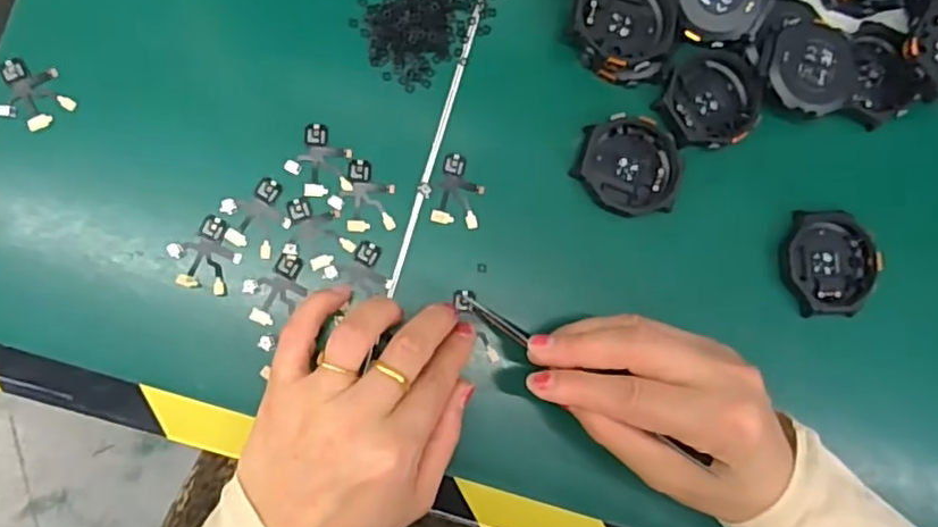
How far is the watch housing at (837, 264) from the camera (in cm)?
33.9
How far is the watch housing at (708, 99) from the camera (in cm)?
33.9
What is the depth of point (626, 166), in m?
0.328
